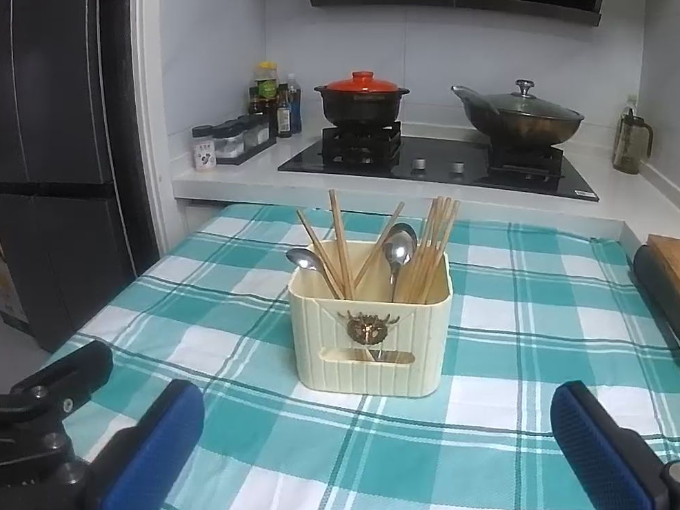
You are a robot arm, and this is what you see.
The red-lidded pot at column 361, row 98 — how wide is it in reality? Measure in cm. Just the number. 19.7
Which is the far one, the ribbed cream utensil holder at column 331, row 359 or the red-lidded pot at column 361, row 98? red-lidded pot
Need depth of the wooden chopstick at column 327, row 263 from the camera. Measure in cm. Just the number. 47.4
